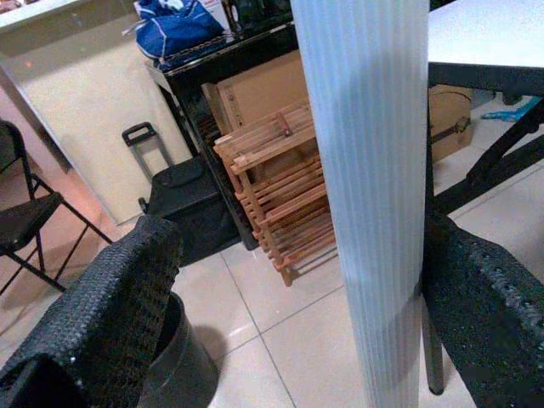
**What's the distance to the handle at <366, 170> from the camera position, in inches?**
2.7

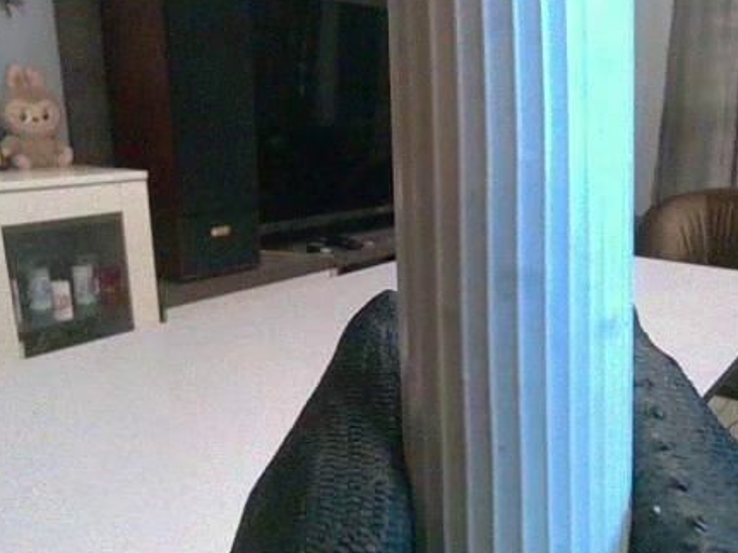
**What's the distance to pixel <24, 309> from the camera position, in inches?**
52.3

